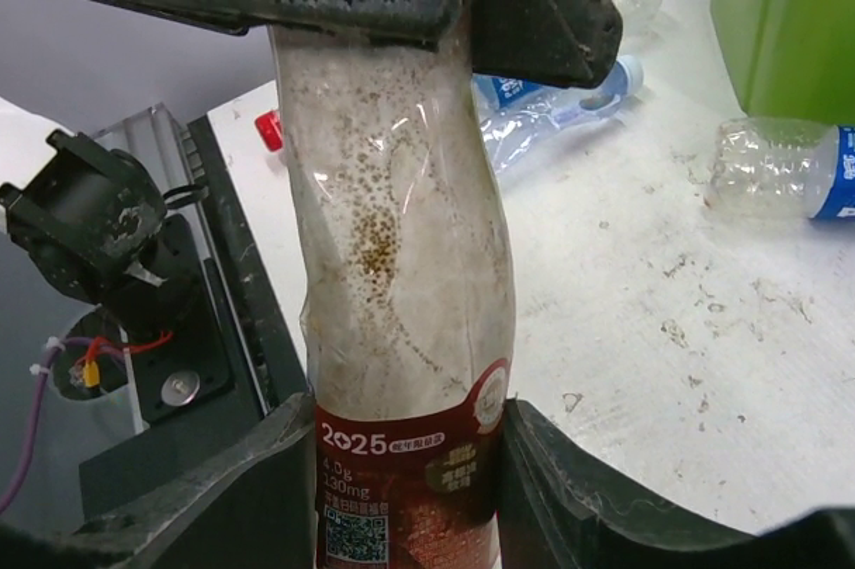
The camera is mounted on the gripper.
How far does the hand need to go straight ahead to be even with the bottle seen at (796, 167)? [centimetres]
~23.3 cm
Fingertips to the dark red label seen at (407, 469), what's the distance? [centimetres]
~3.3 cm
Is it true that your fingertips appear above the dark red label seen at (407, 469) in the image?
yes
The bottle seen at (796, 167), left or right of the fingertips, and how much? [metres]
right by 0.232 m
